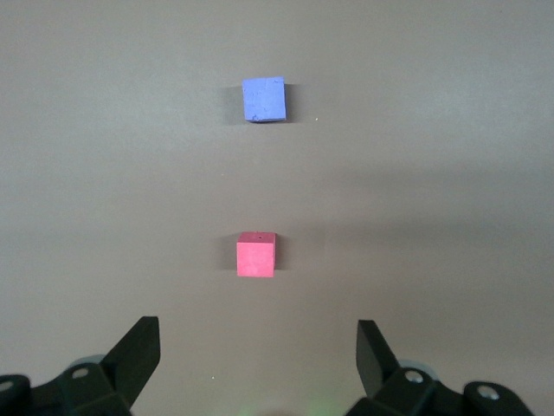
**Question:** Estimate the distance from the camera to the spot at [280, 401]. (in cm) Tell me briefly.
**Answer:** It's about 67.5 centimeters away.

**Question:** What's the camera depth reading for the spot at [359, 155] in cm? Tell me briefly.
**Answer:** Approximately 56.4 centimeters.

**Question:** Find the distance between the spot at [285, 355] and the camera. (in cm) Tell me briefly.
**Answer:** About 65.1 centimeters from the camera.

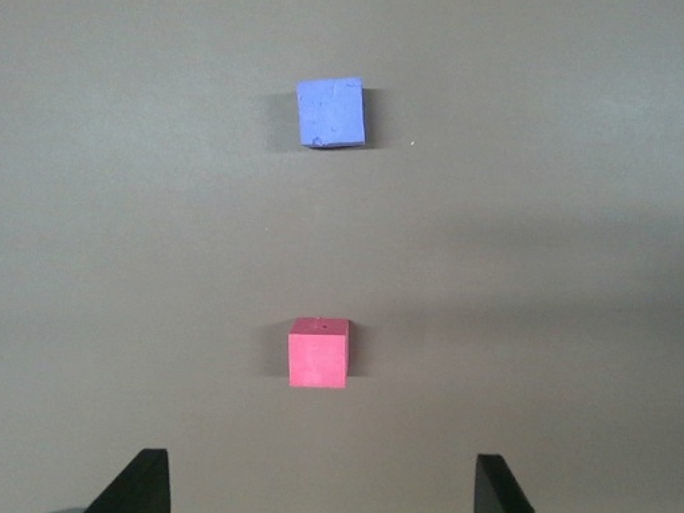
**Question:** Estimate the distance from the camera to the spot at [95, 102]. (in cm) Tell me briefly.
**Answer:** It's about 57.0 centimeters away.

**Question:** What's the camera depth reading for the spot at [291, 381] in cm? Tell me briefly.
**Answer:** Approximately 54.9 centimeters.

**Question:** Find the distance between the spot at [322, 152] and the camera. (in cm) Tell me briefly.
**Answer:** About 56.5 centimeters from the camera.

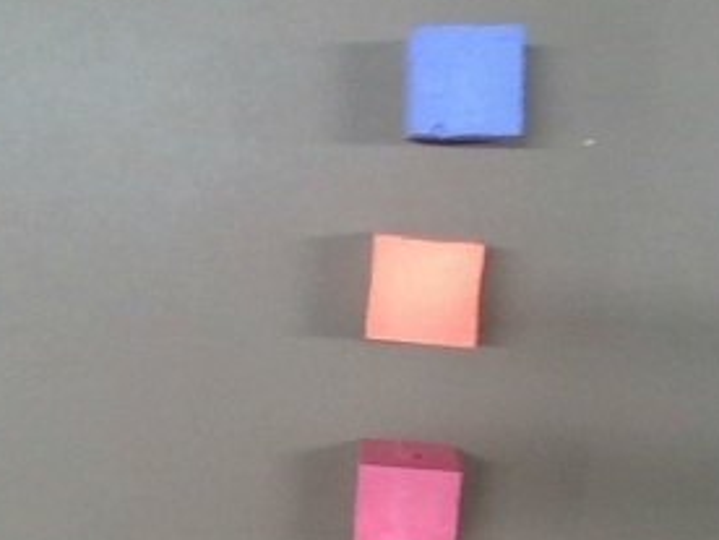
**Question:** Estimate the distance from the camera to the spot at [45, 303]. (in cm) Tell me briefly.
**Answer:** It's about 63.6 centimeters away.

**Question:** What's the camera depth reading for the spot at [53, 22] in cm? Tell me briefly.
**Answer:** Approximately 62.2 centimeters.

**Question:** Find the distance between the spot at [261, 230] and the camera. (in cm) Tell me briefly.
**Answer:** About 63.3 centimeters from the camera.

